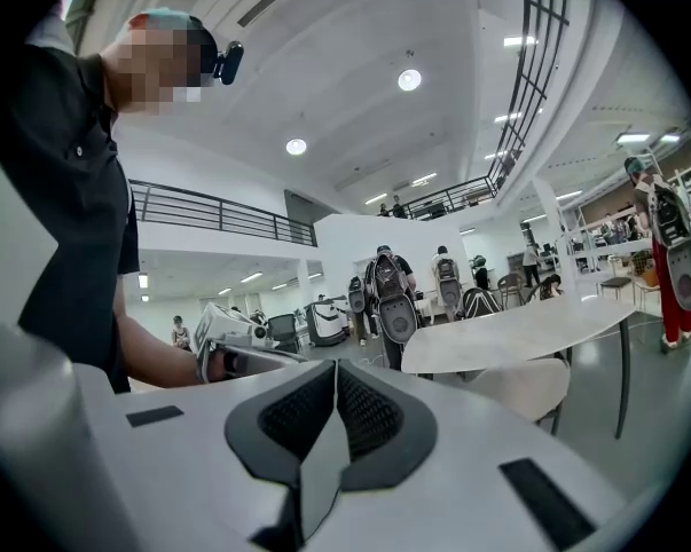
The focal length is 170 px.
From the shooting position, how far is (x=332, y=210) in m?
7.551

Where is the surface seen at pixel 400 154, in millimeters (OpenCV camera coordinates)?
(2239, -4920, 5986)

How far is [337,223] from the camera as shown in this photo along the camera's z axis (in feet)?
17.250

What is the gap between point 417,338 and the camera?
1.028 m

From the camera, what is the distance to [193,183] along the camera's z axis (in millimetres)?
2720

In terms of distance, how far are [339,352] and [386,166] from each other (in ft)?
23.911

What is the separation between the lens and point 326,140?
4.820m

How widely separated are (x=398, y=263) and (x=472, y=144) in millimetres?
6426

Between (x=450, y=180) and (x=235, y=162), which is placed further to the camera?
(x=450, y=180)

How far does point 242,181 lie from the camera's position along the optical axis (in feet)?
12.891

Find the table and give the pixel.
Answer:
[511, 330]

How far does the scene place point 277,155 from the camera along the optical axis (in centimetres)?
483.1

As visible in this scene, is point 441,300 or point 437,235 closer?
point 441,300

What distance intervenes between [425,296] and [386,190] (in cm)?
668.7

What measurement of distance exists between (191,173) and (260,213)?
198.4cm

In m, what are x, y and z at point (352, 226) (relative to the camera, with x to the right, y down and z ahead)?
(0.206, -1.475, 4.995)

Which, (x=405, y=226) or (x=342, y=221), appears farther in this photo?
(x=342, y=221)

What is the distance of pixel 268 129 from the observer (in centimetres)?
380.1
